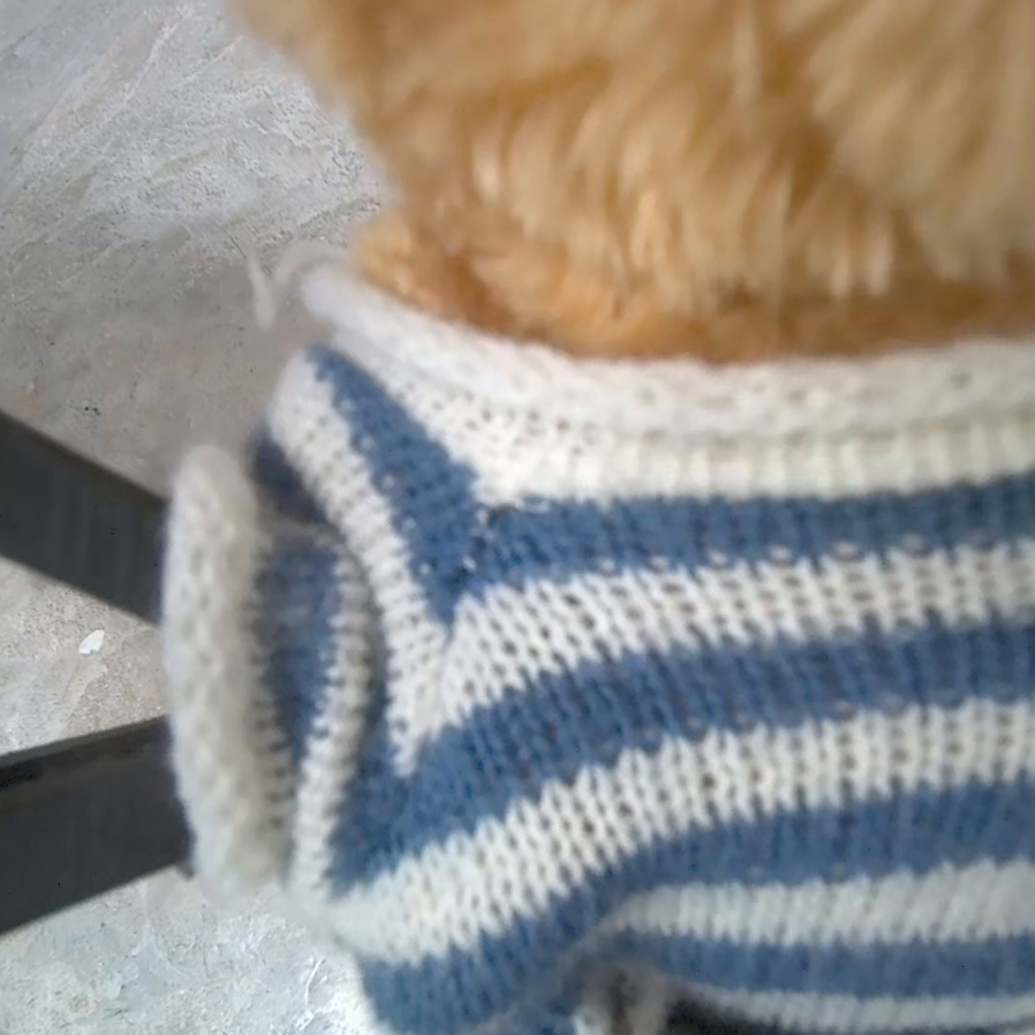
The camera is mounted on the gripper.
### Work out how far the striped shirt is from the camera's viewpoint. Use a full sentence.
The distance from the camera to the striped shirt comes out to 6.1cm.

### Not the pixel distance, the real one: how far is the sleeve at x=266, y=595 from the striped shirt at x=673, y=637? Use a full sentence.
Taking depth into account, the sleeve at x=266, y=595 and the striped shirt at x=673, y=637 are 3.5cm apart.

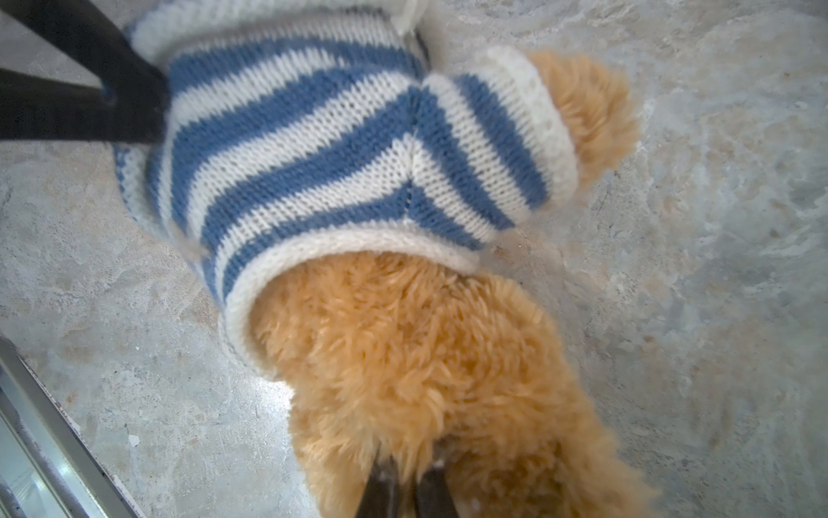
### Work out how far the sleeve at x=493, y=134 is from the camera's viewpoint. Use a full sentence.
The distance from the camera to the sleeve at x=493, y=134 comes out to 7.2cm.

